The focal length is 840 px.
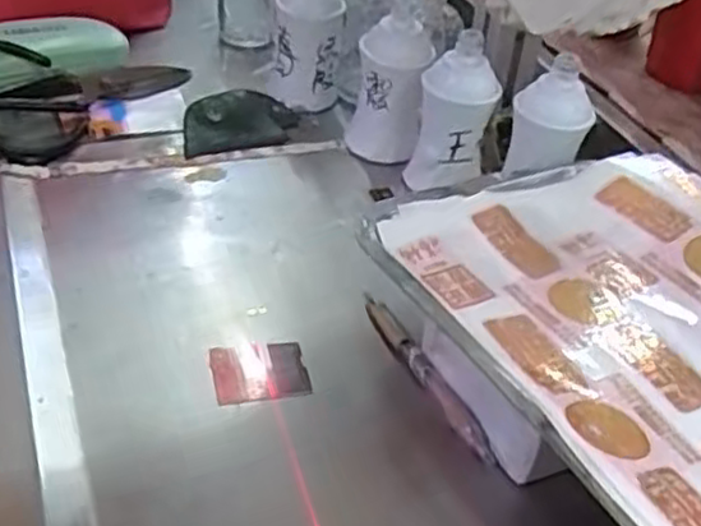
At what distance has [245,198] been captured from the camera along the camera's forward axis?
60.2 cm

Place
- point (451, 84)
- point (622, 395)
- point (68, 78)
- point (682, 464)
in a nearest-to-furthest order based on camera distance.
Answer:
point (682, 464) < point (622, 395) < point (451, 84) < point (68, 78)

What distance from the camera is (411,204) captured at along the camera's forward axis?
0.50 meters

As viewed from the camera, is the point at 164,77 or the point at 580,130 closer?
the point at 580,130

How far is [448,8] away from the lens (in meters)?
0.66

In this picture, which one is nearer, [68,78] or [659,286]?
[659,286]

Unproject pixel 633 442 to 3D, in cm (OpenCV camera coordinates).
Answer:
(12.9, 8.2, 37.7)

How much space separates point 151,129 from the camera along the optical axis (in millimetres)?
654

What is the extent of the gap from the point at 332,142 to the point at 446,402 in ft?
0.96

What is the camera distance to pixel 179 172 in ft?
2.04

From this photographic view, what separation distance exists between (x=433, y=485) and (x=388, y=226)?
5.97 inches

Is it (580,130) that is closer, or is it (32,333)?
(32,333)

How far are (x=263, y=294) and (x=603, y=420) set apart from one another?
22.6 centimetres

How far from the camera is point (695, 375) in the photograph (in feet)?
1.39

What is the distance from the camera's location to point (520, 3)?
1.765 ft

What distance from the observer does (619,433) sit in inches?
15.04

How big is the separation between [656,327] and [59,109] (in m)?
0.46

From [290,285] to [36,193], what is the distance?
0.19 metres

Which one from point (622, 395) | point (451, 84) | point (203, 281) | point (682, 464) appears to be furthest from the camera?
point (451, 84)

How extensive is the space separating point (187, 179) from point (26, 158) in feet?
0.36

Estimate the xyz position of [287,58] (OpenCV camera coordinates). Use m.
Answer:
(-0.050, -0.164, 0.684)

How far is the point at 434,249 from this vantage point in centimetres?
48.5

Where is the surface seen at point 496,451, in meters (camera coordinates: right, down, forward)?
(0.075, 0.097, 0.431)
